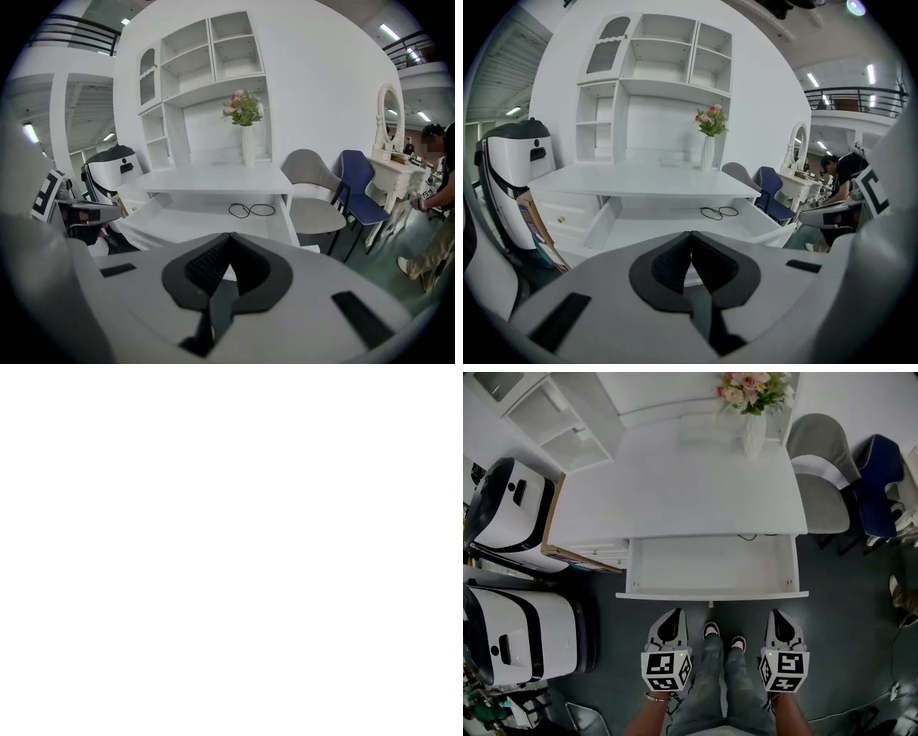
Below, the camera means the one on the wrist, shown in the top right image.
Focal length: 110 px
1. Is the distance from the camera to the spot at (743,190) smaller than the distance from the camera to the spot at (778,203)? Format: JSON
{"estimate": true}
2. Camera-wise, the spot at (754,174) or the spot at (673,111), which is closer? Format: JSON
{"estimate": "spot at (673,111)"}
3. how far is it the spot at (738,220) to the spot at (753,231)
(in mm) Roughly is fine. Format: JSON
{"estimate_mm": 84}
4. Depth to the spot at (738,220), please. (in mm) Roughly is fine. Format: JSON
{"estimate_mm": 431}
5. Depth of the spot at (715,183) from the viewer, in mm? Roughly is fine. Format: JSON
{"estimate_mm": 459}
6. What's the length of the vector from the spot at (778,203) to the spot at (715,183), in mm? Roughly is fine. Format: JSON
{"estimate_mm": 1220}
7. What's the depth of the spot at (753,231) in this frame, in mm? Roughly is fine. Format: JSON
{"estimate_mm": 361}
